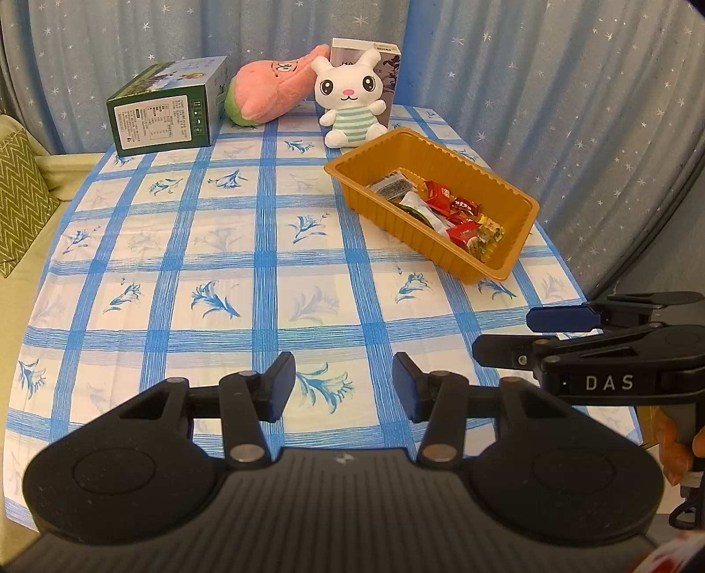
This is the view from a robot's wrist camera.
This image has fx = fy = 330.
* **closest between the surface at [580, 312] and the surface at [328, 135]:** The surface at [580, 312]
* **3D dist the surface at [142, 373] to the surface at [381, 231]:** 349 mm
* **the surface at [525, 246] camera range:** 473 mm
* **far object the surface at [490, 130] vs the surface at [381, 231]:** The surface at [490, 130]
